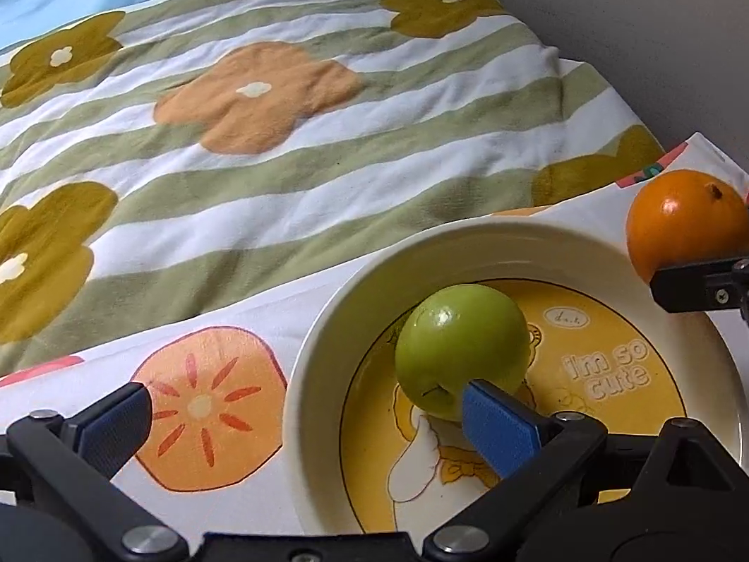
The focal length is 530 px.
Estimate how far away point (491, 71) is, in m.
0.67
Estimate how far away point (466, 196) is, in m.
0.54
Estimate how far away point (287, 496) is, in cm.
20.6
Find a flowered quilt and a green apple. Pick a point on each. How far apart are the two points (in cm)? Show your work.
Flowered quilt: at (218, 140), depth ≈ 65.6 cm
Green apple: at (462, 335), depth ≈ 17.6 cm
Offset in the image plane ≈ 25.0 cm
Depth offset = 65.6 - 17.6 = 48.0 cm
Distance = √(offset in the image plane² + depth offset²) = √(25.0² + 48.0²) = 54.1 cm
